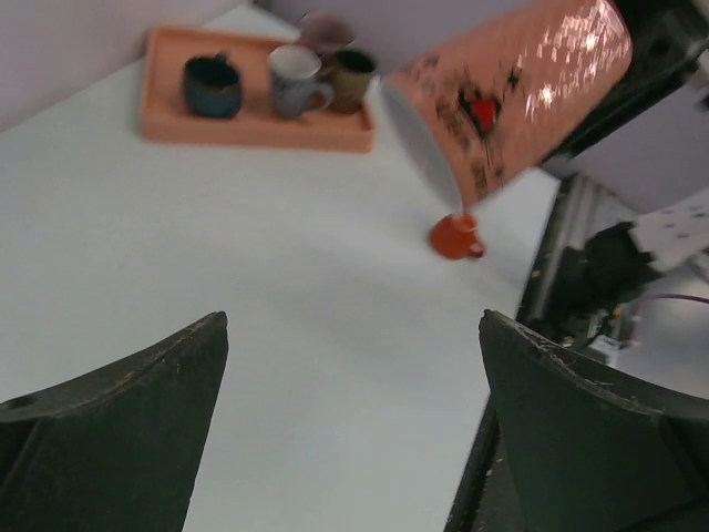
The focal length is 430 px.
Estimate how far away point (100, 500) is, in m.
0.076
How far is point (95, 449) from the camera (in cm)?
7.4
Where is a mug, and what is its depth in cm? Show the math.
Pixel: (294, 65)
Edge pixels: (271, 88), (318, 71)
Size in pixels = sqrt((318 - 271)^2 + (88 - 71)^2) = 50 px
Actual size: about 7.4 cm
Depth = focal length * actual size / size in pixels = 430 * 7.4 / 50 = 63.6 cm
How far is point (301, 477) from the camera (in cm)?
43.0
